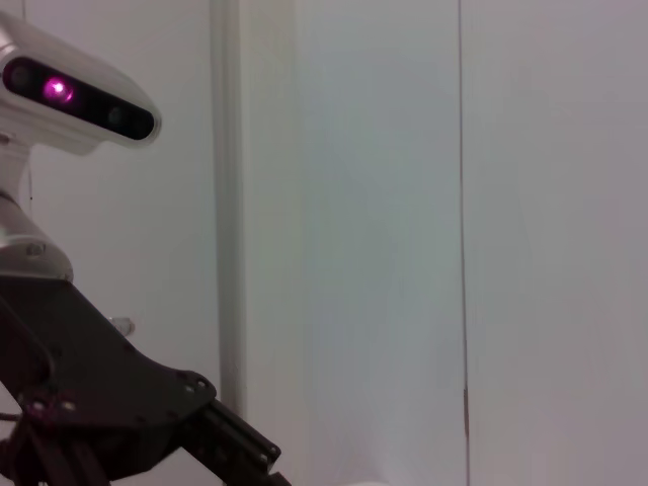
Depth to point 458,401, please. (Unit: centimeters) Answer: Estimated at 58.5 centimeters.
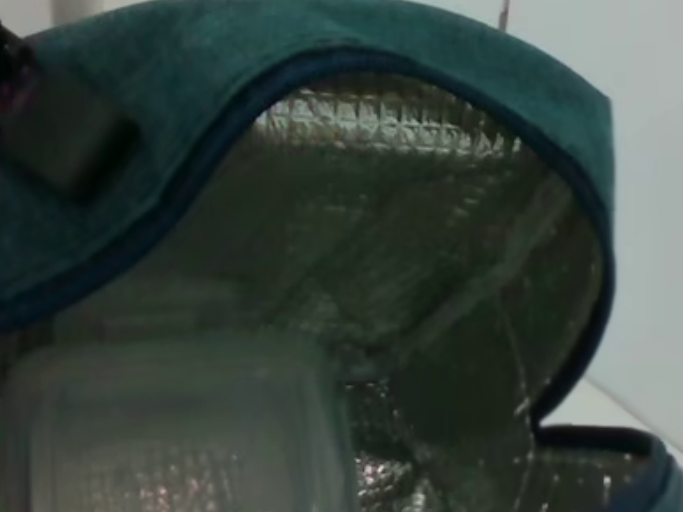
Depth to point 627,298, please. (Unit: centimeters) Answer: Estimated at 47.0 centimeters.
